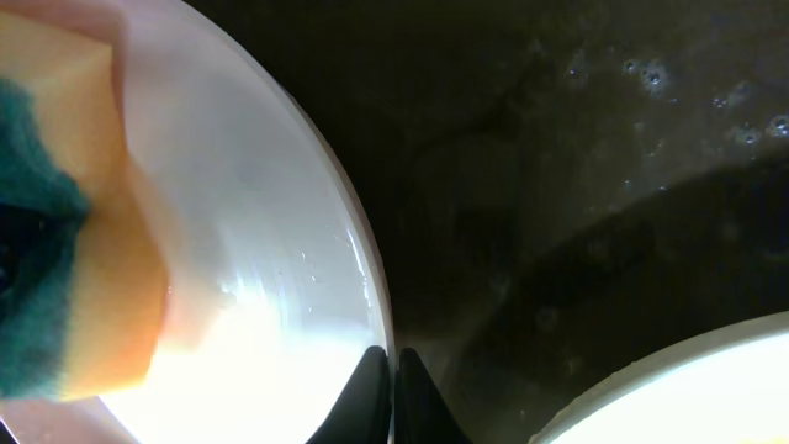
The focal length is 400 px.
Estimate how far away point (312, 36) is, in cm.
10.1
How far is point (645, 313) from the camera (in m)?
0.088
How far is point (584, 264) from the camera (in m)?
0.089
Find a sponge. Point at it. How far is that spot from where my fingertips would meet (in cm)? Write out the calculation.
Where the fingertips would meet: pixel (390, 367), depth ≈ 9.5 cm
Sponge: pixel (83, 271), depth ≈ 12.8 cm
Forward = object depth - fingertip depth = 12.8 - 9.5 = 3.3 cm
Right of the fingertips ≈ -9.9 cm
Down from the fingertips ≈ -1.8 cm
Total distance = sqrt(forward^2 + right^2 + down^2) = sqrt(3.3^2 + (-9.9)^2 + (-1.8)^2) = 10.6 cm
